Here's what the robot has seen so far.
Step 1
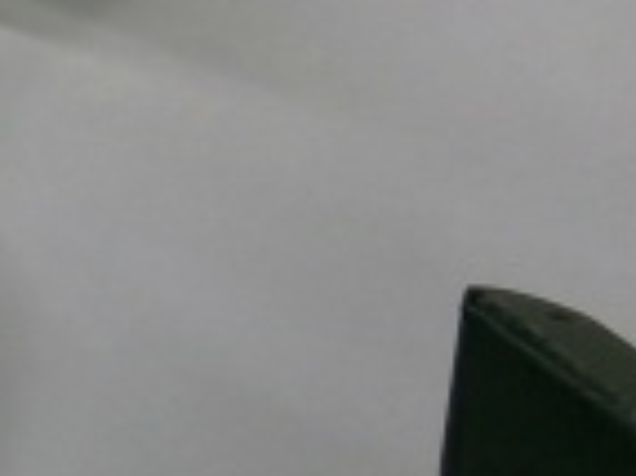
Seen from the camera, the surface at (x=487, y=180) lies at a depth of 0.20 m.
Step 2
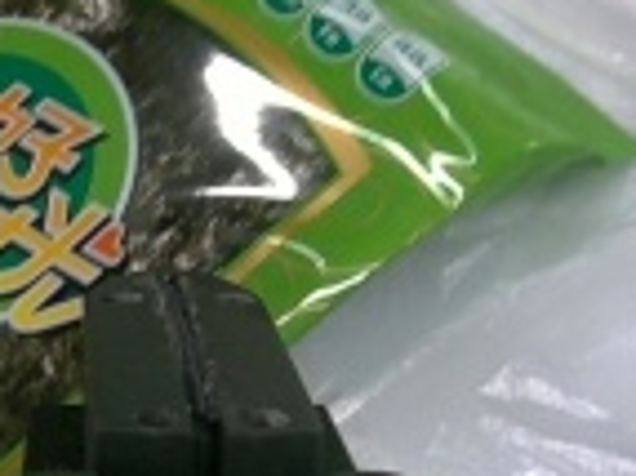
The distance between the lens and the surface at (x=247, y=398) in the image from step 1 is 0.17 m.
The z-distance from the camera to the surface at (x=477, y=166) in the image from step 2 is 0.13 m.
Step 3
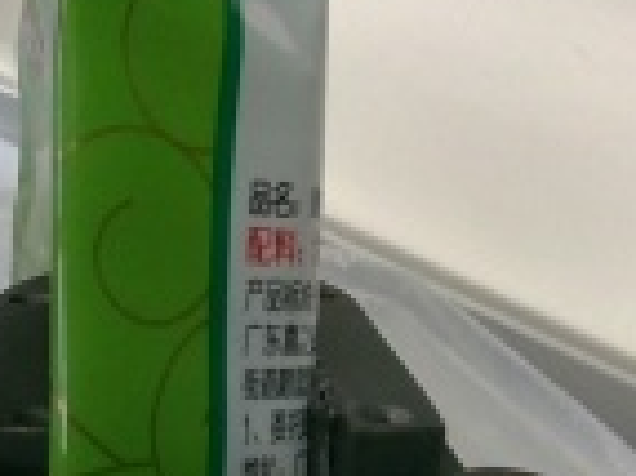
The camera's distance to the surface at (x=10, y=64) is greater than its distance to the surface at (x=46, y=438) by 0.20 m.
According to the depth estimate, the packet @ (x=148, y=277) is 0.07 m from the camera.
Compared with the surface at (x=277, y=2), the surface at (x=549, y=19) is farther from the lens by 0.23 m.
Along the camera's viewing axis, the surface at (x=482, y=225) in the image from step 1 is 0.20 m out.
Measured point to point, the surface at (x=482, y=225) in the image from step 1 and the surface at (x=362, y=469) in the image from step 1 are 0.06 m apart.
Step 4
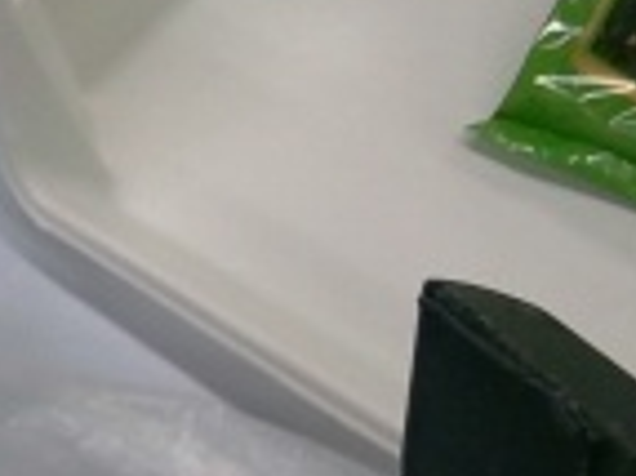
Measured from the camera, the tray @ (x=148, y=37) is 0.30 m away.
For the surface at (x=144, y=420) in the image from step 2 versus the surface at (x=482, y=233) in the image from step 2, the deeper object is the surface at (x=482, y=233) in the image from step 2.
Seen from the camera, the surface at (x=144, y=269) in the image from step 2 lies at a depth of 0.13 m.
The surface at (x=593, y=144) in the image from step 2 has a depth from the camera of 0.14 m.
